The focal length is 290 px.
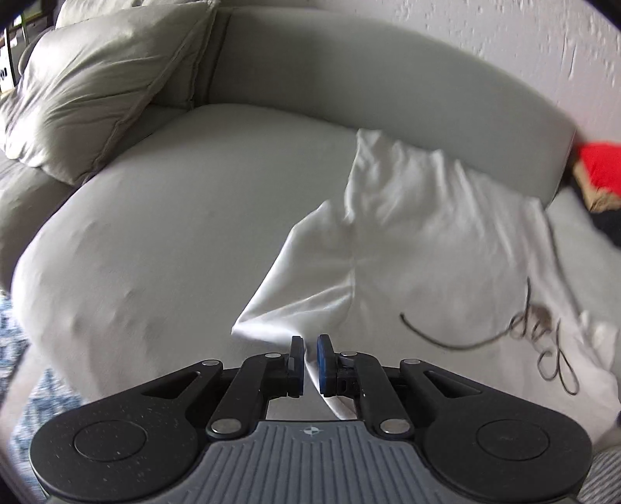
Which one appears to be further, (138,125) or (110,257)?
(138,125)

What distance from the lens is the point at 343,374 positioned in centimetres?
9.9

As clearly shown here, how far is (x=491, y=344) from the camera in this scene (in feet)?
0.824

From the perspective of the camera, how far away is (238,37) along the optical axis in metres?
0.484

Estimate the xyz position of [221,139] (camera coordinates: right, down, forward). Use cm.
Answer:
(-15.5, -22.5, 42.4)

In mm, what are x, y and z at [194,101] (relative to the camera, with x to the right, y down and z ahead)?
(-296, -427, 573)

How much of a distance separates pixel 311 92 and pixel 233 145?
240 mm

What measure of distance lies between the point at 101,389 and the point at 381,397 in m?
0.218

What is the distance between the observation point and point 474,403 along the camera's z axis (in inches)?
2.51

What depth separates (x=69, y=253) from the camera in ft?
0.775

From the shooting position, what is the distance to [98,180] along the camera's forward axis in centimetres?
32.9

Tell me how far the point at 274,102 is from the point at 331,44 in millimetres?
182

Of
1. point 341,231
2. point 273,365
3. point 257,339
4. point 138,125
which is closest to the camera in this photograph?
point 273,365

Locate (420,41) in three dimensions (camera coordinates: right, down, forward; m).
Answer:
(0.219, -0.479, 0.416)

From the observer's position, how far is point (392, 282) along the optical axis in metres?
0.285

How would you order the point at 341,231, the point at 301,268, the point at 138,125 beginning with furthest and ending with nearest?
the point at 138,125
the point at 341,231
the point at 301,268

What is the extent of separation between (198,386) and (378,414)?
5.2cm

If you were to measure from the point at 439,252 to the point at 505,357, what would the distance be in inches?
5.99

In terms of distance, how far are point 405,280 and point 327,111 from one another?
0.426 metres

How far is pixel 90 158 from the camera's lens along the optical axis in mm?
350

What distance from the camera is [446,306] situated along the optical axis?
0.909 ft

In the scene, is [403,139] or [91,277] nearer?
[91,277]

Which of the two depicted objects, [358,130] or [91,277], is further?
[358,130]
